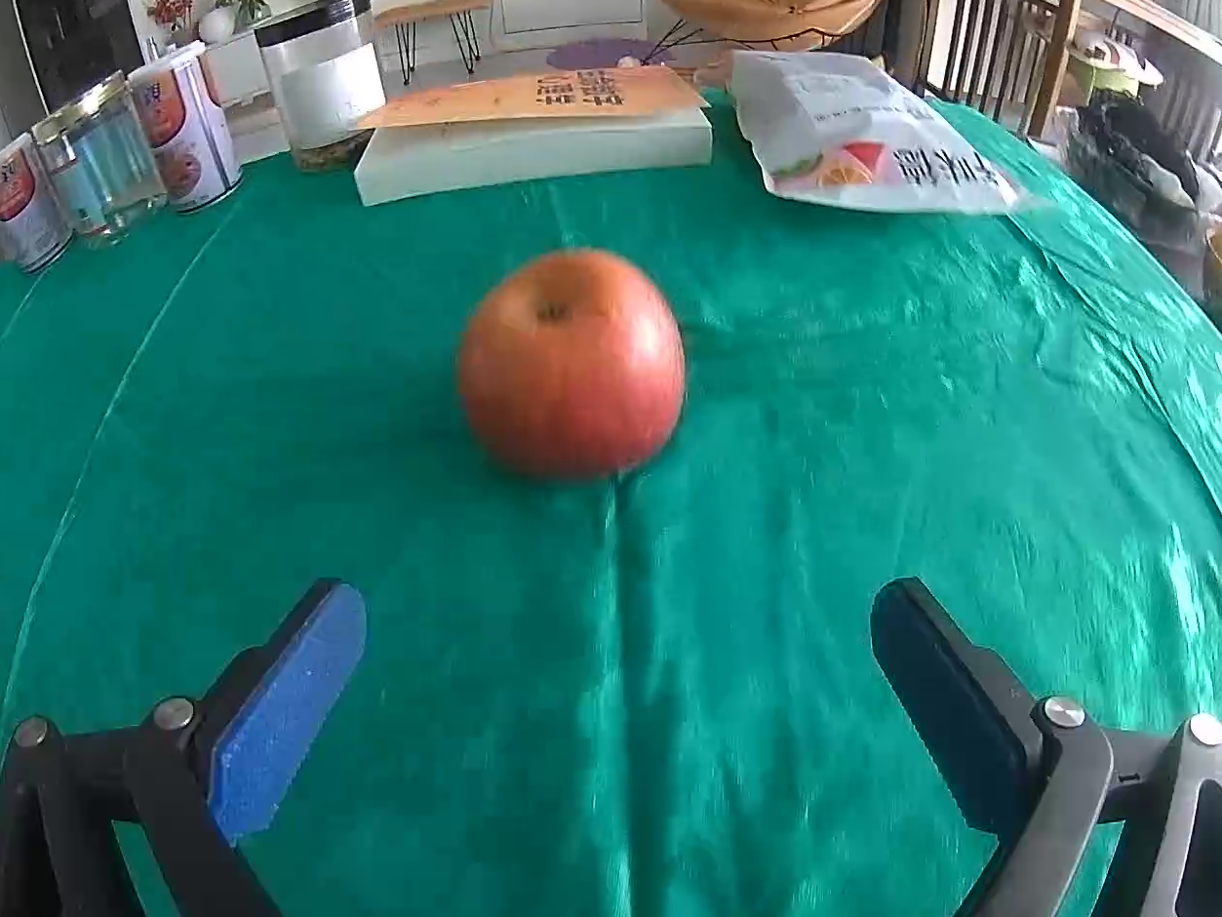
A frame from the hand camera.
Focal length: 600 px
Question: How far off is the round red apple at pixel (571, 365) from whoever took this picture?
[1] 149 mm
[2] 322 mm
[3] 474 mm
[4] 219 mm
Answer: 1

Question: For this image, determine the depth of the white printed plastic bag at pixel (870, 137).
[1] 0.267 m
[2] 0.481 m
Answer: 1

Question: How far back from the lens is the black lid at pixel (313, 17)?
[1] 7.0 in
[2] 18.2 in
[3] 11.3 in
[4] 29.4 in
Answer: 3

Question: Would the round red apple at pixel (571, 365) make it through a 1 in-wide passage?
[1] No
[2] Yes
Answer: 1

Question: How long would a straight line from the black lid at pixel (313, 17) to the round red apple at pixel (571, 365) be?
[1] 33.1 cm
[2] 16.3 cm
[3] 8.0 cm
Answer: 1

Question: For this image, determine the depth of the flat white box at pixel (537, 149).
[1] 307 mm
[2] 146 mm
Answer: 1

